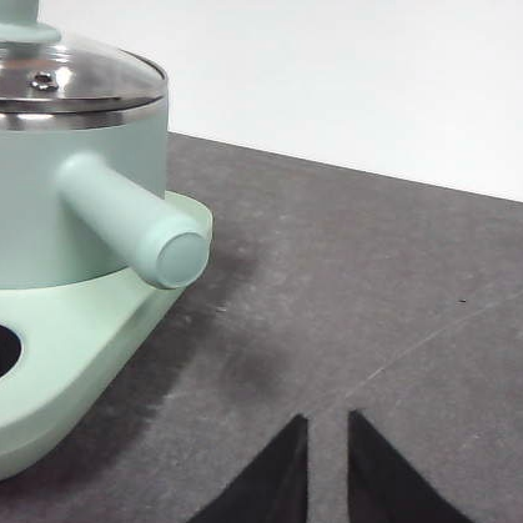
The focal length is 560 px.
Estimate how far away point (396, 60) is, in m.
0.652
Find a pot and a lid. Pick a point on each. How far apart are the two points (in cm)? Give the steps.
Pot: at (30, 201), depth ≈ 25.9 cm
Lid: at (35, 78), depth ≈ 25.2 cm
Offset in the image plane ≈ 5.4 cm
Depth offset = 25.9 - 25.2 = 0.7 cm
Distance = √(offset in the image plane² + depth offset²) = √(5.4² + 0.7²) = 5.4 cm
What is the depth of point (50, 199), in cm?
26.2
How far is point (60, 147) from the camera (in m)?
0.254
